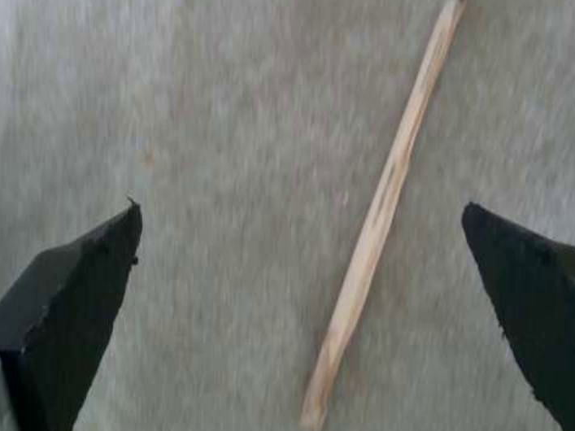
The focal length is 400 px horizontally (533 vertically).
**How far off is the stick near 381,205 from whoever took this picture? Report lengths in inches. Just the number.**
10.7

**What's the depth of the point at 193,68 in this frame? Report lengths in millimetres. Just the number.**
349

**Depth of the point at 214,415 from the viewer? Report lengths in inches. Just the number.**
10.6

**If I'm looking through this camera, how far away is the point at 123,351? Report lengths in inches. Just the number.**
11.6

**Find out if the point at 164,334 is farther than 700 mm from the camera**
no

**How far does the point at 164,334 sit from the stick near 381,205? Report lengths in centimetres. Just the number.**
17.3

